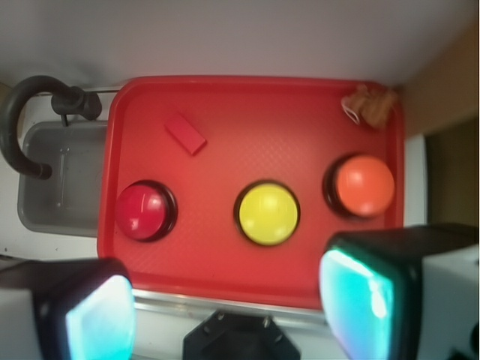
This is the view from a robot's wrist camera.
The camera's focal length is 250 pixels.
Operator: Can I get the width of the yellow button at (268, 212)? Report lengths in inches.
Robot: About 3.2 in.
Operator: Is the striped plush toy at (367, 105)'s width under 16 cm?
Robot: Yep.
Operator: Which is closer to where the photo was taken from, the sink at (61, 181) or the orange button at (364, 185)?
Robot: The orange button.
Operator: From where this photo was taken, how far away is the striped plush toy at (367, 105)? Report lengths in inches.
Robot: About 12.3 in.
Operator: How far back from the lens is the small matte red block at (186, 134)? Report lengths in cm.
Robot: About 33.9 cm.
